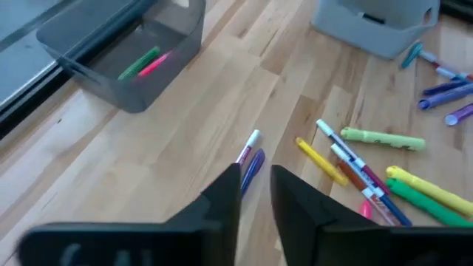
Question: Suppose the pink marker located at (250, 144) was accidentally set down in the purple marker located at (451, 122)'s spot. To return it, should it go left or right in this view?
Answer: left

Question: If someone behind the camera can't find the purple marker located at (451, 122), should I say check to the left or right of the pink marker located at (250, 144)?
Answer: right

